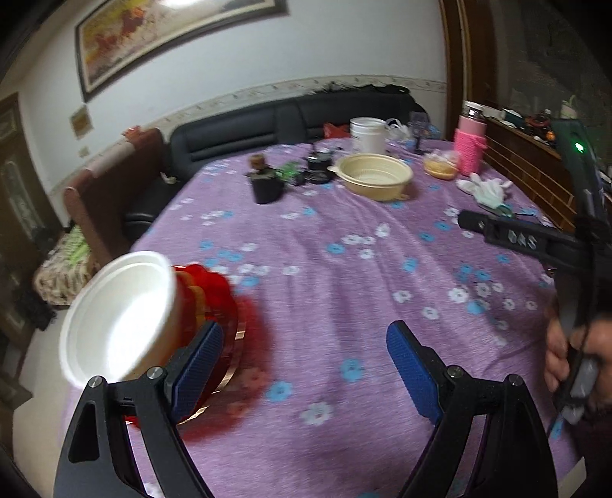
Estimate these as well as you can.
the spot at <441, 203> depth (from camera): 0.380 m
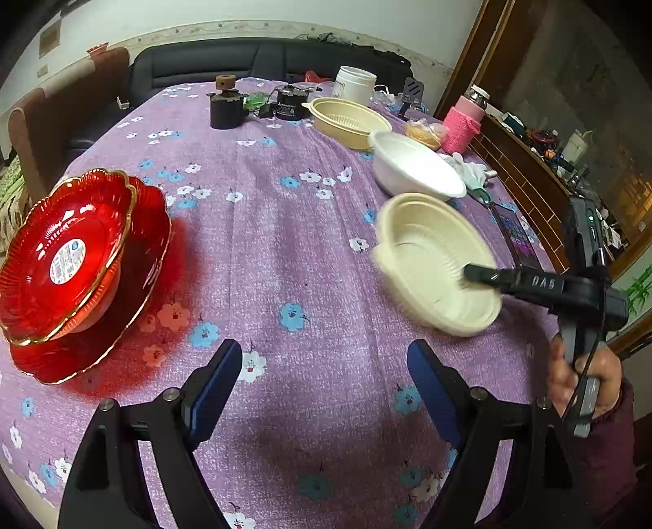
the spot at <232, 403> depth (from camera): 0.147 m
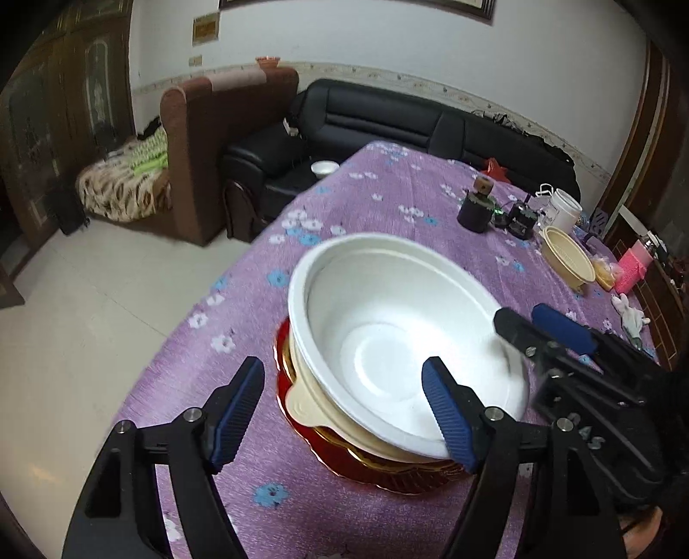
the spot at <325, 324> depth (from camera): 0.167 m
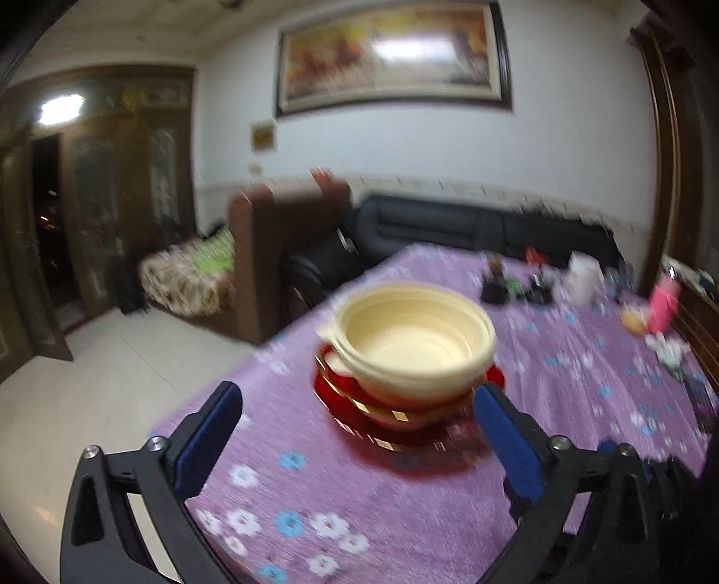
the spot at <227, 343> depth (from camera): 1.683 m
